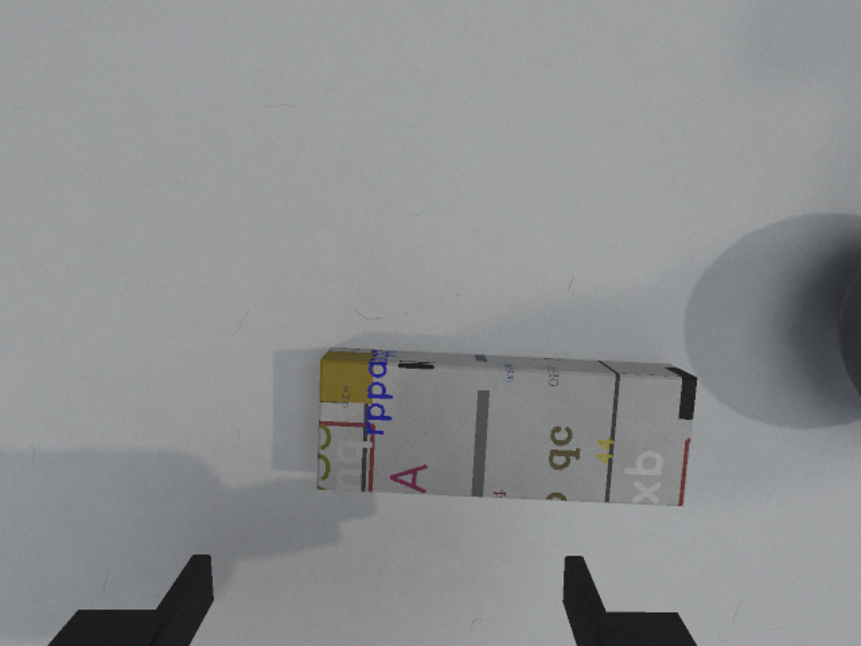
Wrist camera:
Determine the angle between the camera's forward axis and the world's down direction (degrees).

7°

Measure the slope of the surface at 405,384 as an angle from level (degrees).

0°

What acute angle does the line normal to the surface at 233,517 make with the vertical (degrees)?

0°

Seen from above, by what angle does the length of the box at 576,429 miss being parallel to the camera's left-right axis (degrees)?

3°

